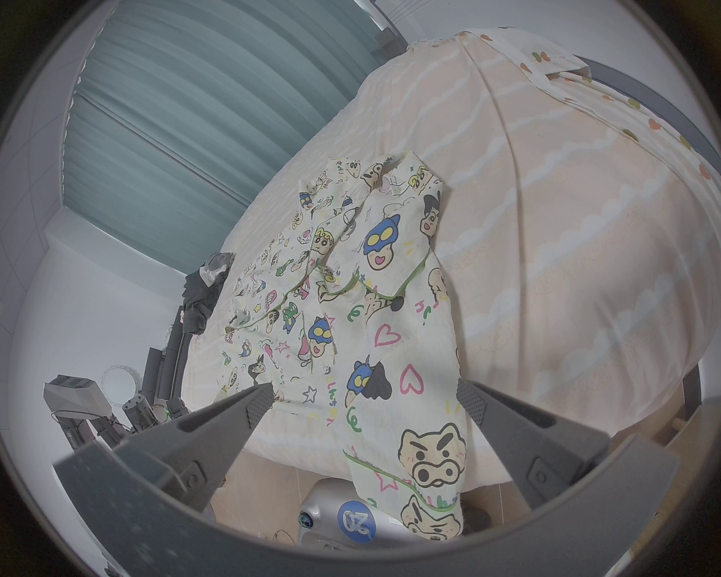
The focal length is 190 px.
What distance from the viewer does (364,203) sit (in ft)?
0.94

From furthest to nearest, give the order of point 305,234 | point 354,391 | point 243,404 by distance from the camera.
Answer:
point 305,234 → point 354,391 → point 243,404

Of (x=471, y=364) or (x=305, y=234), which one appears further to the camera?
(x=305, y=234)

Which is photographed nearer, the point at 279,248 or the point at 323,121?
the point at 279,248

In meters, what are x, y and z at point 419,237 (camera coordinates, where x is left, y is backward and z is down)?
(-0.057, -0.179, -0.049)

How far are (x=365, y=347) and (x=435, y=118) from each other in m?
0.33

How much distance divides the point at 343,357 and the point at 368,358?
3.6cm

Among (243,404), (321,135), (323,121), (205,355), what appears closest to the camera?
(243,404)

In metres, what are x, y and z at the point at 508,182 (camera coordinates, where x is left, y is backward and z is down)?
(-0.143, -0.145, -0.102)

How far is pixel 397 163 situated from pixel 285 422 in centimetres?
40.7

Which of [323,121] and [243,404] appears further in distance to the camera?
[323,121]

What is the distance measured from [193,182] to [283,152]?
2.912 ft

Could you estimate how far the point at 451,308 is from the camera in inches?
5.85

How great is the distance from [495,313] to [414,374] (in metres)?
0.08

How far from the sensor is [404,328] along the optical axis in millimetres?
156

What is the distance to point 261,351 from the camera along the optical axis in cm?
30.8

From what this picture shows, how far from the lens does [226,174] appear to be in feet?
4.30

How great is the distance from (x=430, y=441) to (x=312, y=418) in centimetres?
14.1

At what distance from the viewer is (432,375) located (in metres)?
0.14

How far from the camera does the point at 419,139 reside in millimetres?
246

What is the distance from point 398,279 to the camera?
0.18m

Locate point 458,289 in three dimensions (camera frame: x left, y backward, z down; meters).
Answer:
(-0.081, -0.150, 0.001)

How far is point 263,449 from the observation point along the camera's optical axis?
0.797 ft
